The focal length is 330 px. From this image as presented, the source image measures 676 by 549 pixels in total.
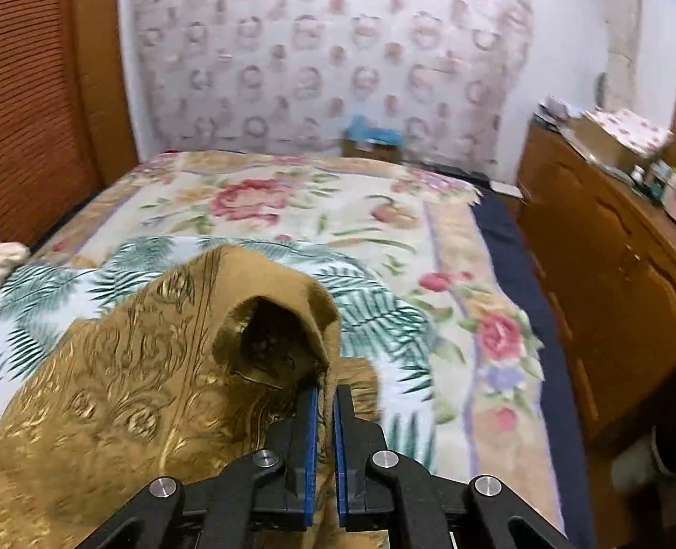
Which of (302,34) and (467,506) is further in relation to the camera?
(302,34)

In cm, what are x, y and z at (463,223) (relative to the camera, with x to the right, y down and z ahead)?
(37.5, -15.7, 94.4)

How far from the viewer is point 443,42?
1.369 meters

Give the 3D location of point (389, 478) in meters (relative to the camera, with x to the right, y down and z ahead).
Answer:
(0.012, 0.045, 0.064)

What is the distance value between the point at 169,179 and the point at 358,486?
1.253m

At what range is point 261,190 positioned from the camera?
1030 mm

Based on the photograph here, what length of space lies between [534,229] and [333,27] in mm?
1486

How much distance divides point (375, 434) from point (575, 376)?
1349 mm

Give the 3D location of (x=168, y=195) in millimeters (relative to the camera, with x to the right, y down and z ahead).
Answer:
(-566, -281, 1007)

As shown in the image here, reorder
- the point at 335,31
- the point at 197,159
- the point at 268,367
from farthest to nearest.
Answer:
the point at 335,31 → the point at 197,159 → the point at 268,367

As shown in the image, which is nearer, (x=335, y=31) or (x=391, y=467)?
(x=391, y=467)

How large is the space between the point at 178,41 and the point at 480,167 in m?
1.925

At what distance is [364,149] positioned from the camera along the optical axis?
1603mm

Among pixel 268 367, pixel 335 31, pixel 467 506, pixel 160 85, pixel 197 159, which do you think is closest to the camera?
pixel 467 506

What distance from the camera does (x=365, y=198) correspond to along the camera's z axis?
1.014 m

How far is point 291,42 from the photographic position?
147.4cm

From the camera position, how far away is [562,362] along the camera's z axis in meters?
0.564

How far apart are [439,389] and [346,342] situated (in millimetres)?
338

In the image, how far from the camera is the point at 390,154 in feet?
5.173

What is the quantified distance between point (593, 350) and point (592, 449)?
36.1cm

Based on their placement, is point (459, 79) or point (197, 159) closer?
point (197, 159)

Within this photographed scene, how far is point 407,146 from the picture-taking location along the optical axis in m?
1.756

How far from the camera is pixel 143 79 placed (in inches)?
62.85
